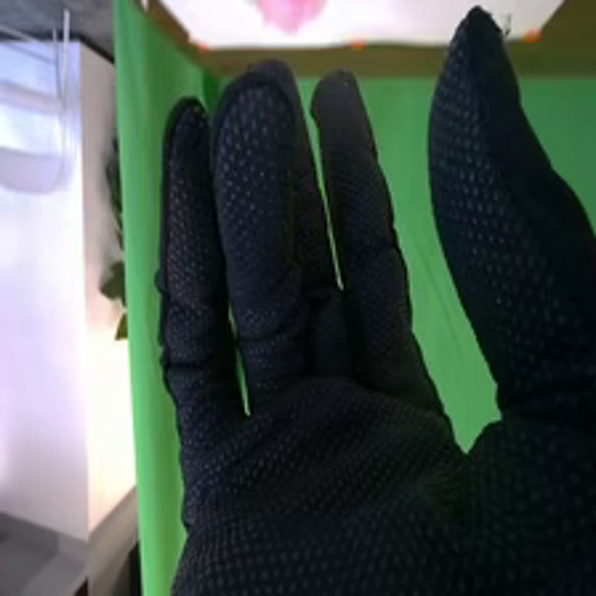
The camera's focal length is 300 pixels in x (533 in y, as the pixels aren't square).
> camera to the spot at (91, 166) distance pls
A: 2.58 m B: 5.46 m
A
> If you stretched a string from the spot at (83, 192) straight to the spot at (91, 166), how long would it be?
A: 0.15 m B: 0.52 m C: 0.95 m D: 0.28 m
A
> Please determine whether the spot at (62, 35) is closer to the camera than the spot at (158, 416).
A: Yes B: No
B
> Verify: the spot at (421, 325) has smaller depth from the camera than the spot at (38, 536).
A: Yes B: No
A
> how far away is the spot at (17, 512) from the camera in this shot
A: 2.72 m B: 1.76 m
A
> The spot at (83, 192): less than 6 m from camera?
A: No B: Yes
B
